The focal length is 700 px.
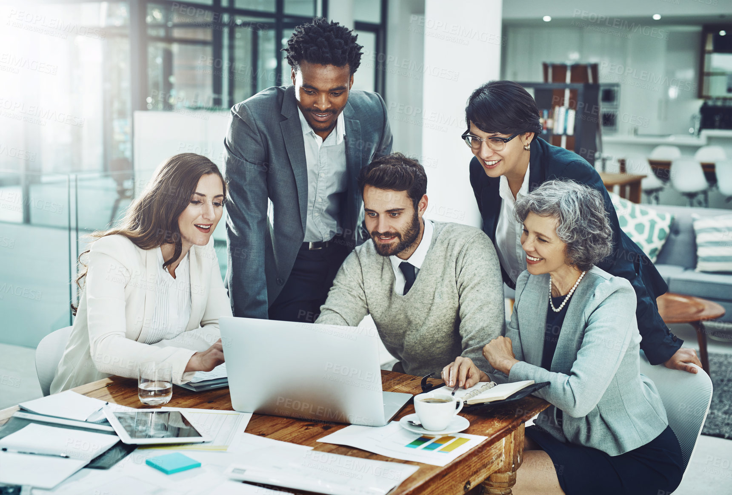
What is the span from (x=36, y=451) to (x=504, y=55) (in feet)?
36.0

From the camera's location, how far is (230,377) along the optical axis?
1.50m

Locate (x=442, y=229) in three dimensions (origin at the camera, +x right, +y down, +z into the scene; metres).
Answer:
(0.24, -0.06, 2.16)

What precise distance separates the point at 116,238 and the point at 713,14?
9640 millimetres

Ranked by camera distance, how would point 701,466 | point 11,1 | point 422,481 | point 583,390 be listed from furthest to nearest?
point 11,1 > point 701,466 > point 583,390 > point 422,481

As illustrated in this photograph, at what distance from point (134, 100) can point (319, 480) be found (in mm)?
6522

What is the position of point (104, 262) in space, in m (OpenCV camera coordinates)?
(-0.70, 0.04, 1.86)

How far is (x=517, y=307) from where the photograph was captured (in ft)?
6.24

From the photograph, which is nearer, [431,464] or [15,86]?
[431,464]

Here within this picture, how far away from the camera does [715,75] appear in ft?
33.6

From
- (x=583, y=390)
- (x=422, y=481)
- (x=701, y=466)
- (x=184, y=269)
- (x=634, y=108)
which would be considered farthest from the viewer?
(x=634, y=108)

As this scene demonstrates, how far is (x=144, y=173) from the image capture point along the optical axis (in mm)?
3799

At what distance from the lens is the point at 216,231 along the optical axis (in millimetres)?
4008

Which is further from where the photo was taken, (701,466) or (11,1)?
(11,1)

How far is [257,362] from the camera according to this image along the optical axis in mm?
1466

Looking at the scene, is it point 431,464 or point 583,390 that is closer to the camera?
point 431,464

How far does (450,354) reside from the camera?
2.14 m

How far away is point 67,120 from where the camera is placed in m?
7.09

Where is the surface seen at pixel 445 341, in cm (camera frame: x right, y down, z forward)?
(24, 28, 211)

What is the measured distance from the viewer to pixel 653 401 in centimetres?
179

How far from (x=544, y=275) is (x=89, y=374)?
1.26 metres

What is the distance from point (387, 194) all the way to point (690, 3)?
350 inches

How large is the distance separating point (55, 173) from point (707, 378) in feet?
9.14
